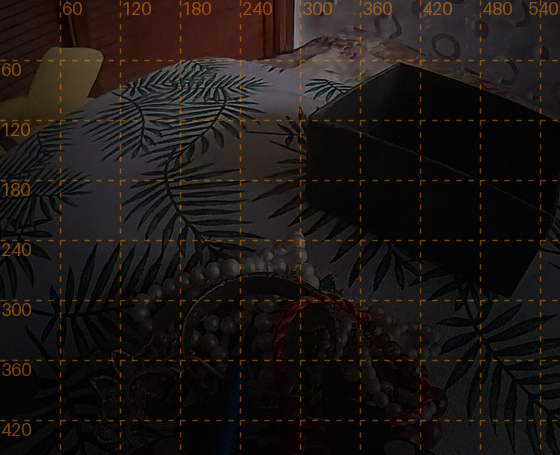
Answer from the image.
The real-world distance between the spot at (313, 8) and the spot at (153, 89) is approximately 206.9 cm.
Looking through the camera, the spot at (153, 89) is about 38.1 cm away.
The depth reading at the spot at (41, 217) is 23.3 cm.
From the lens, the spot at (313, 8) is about 207.3 cm away.
